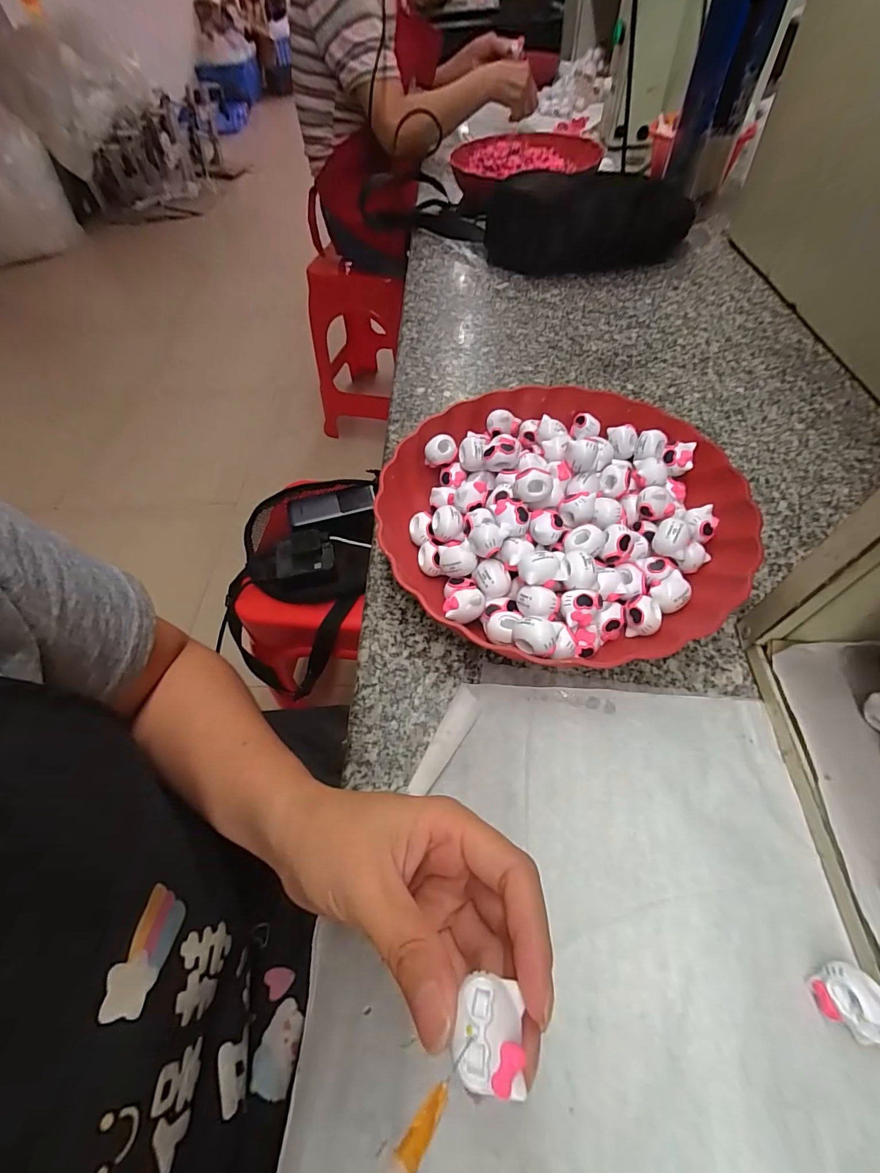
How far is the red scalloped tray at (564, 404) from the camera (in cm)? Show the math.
Edge pixels: (376, 527), (761, 527)
True size ≈ 27.5 cm
Size in the image = 761 − 376 = 385 px
Focal length ≈ 450 px
Distance = focal length × true size / size in the image = 450 × 27.5 / 385 = 32.1 cm
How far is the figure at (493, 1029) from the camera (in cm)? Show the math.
Edge pixels: (486, 973), (489, 1096)
True size ≈ 3.5 cm
Size in the image = √((489 − 486)² + (1096 − 973)²) = 123 px
Distance = focal length × true size / size in the image = 450 × 3.5 / 123 = 12.8 cm
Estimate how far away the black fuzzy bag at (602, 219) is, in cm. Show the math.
Edge pixels: (485, 219), (695, 219)
True size ≈ 26.0 cm
Size in the image = 695 − 485 = 210 px
Distance = focal length × true size / size in the image = 450 × 26.0 / 210 = 55.7 cm
